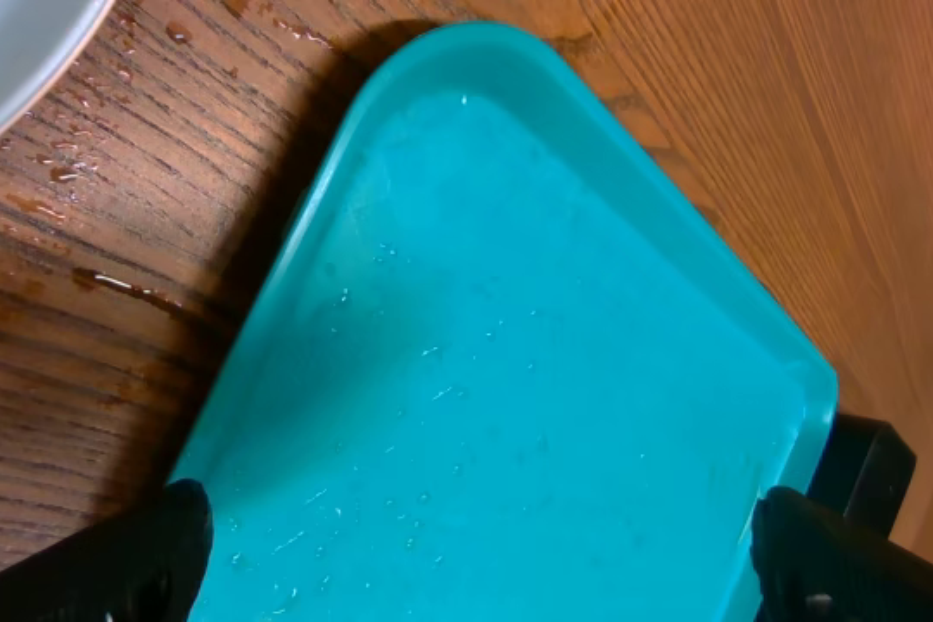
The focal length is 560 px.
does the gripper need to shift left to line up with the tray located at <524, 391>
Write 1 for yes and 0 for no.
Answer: 0
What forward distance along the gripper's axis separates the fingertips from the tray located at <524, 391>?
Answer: 9.4 cm or so.
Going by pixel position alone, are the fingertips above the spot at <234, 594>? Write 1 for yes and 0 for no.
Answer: 1.
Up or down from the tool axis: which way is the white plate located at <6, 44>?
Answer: The gripper should go up.
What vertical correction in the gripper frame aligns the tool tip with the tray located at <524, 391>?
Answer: Shift 3.9 cm down.
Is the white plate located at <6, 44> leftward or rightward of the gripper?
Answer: Left!
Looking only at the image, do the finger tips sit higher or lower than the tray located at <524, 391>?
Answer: The finger tips are lower in the image.
